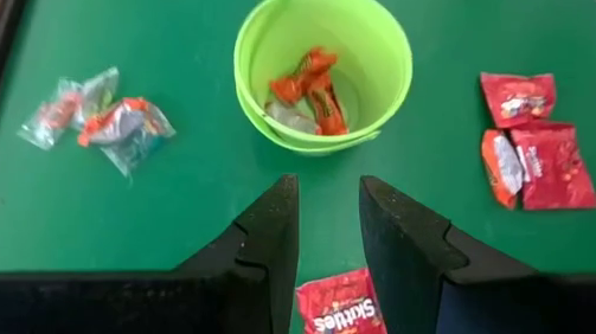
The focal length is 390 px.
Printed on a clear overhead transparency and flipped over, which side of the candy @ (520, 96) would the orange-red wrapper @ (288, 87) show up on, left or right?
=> right
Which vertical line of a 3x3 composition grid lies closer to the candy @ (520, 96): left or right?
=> right
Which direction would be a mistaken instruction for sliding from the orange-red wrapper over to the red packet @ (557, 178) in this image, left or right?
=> left
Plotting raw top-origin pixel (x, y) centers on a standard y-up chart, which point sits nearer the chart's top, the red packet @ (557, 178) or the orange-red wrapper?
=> the red packet
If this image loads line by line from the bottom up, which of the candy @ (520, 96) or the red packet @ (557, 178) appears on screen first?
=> the red packet
